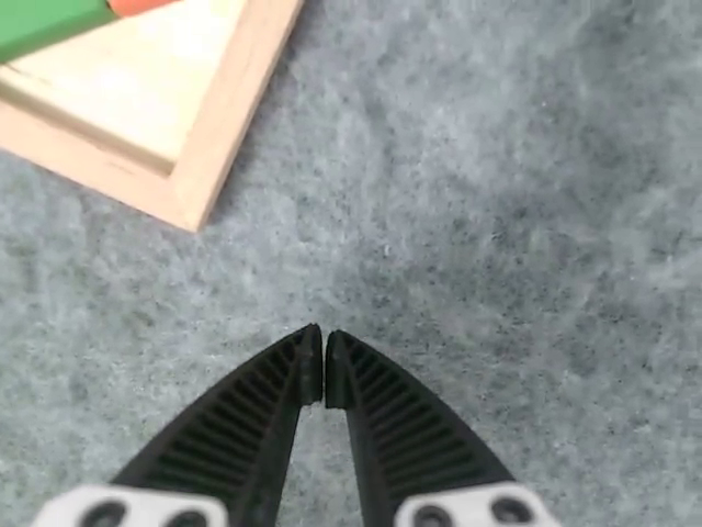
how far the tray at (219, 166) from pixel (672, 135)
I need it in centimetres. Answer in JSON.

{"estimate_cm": 12.3}

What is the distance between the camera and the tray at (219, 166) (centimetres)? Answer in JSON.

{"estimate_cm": 12.0}

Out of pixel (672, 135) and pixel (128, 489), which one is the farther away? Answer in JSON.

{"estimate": "pixel (672, 135)"}

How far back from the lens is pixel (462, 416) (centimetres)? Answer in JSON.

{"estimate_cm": 14.9}

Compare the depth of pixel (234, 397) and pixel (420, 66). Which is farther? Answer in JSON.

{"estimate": "pixel (420, 66)"}

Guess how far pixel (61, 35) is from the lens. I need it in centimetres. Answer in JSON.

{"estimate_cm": 11.7}

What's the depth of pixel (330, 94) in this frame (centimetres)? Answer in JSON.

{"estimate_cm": 13.0}

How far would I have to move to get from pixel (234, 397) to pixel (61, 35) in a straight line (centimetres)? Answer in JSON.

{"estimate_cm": 9.3}

